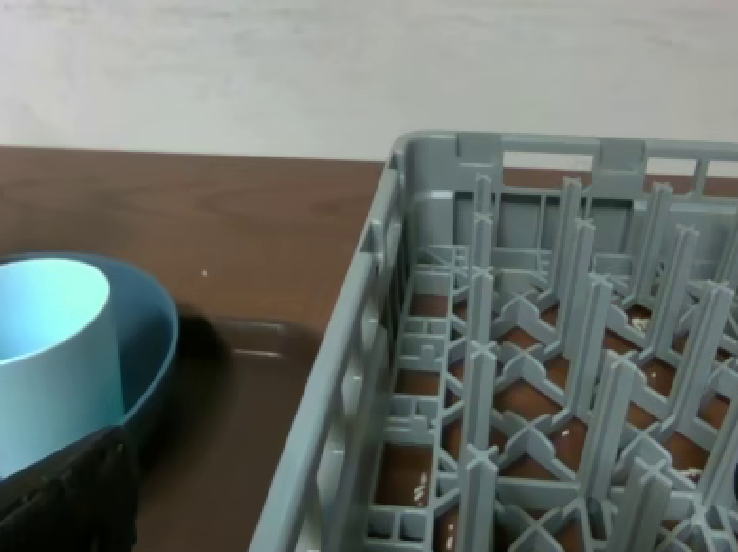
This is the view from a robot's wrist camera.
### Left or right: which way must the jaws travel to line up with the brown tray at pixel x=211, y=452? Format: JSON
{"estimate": "left"}

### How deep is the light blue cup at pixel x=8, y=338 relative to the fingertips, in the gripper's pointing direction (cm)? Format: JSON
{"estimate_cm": 16.8}

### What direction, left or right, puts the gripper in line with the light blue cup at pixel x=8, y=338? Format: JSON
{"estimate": "left"}

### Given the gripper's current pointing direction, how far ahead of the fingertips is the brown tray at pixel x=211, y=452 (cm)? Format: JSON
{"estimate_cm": 16.2}

